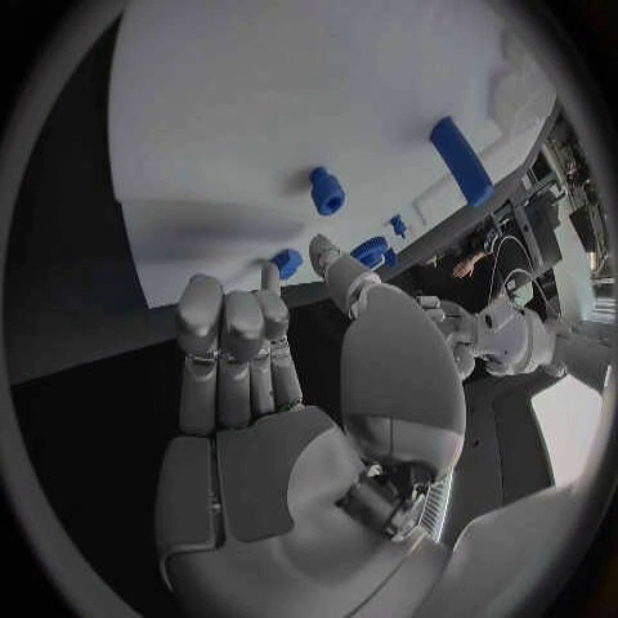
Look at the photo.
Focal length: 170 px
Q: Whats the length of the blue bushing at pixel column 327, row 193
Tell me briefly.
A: It's 1.7 cm long.
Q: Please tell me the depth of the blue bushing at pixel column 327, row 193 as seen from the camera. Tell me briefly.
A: Approximately 6.3 cm.
